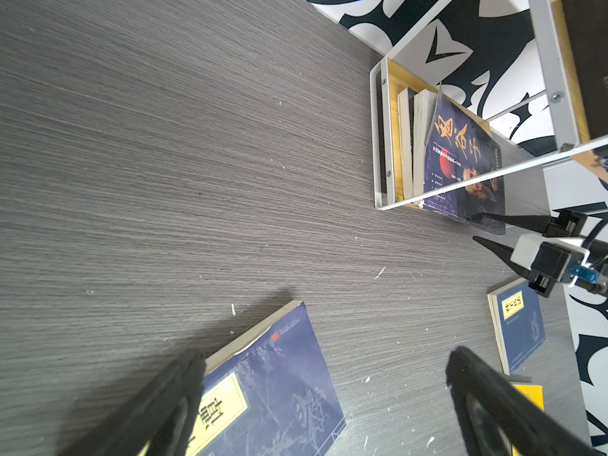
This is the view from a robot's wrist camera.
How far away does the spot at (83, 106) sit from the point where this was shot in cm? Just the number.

21.1

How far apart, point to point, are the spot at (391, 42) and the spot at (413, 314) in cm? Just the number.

42.0

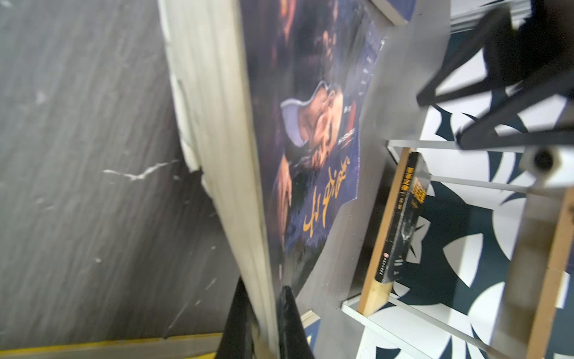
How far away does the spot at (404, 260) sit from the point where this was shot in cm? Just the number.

40.9

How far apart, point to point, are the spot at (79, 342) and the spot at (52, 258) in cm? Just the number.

4.3

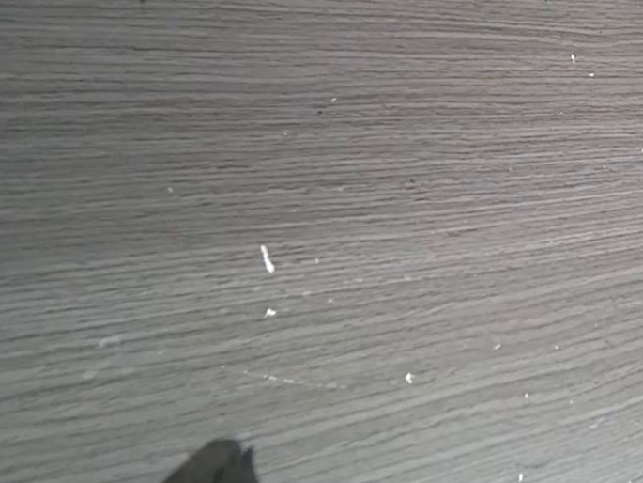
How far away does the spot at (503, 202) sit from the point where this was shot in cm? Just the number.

27.0

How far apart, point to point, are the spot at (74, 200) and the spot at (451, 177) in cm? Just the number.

13.2

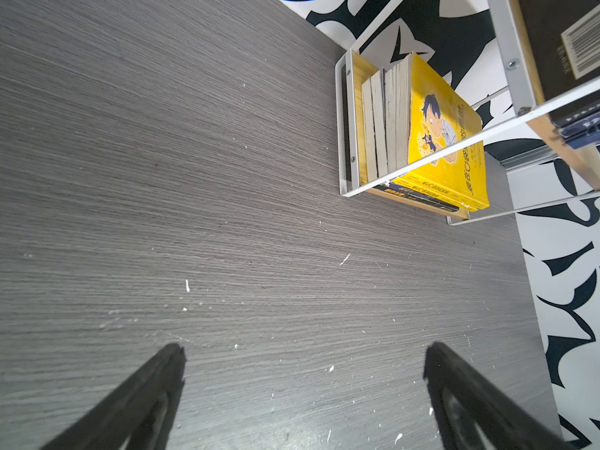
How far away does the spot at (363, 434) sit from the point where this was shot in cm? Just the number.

29.2

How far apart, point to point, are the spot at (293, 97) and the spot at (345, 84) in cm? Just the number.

9.8

